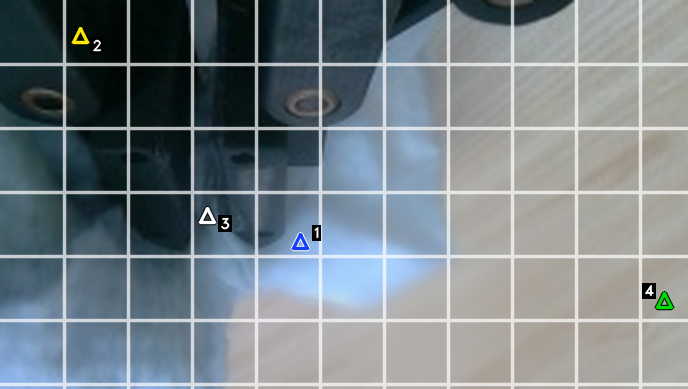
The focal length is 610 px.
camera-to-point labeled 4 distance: 21.2 centimetres
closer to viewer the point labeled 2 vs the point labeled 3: The point labeled 2
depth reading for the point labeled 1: 10.4 centimetres
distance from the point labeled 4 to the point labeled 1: 15.7 centimetres
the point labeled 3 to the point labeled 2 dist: 3.9 centimetres
